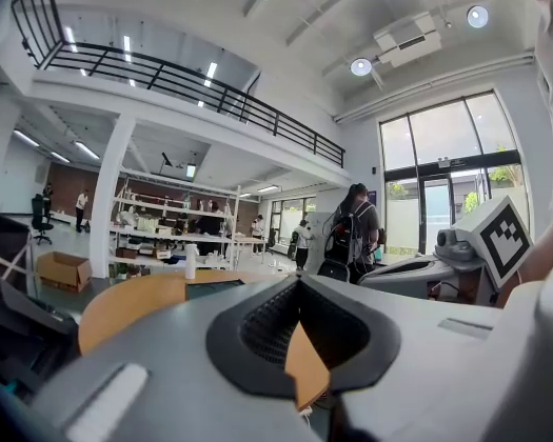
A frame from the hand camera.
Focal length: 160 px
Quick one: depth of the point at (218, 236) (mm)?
2946 millimetres.

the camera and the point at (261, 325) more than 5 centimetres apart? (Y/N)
Y.

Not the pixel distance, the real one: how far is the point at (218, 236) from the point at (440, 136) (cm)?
552.4 centimetres.

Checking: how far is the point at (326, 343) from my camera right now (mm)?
79 millimetres.

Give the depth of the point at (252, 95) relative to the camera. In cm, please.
282.8 centimetres.

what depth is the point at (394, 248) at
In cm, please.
330.7 centimetres.

